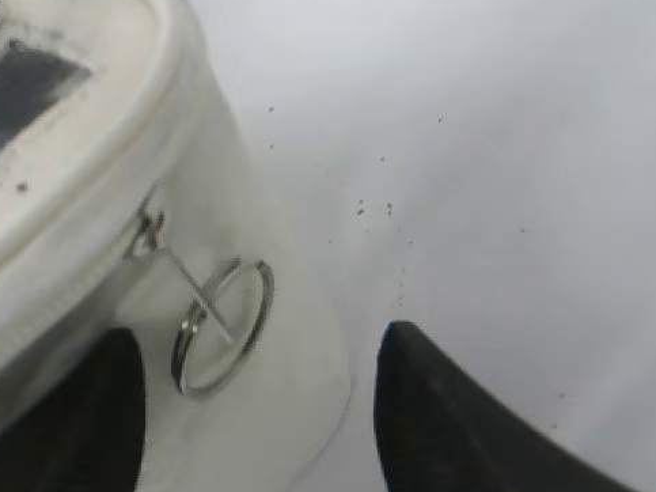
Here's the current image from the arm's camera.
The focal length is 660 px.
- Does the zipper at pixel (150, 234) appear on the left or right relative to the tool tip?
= left
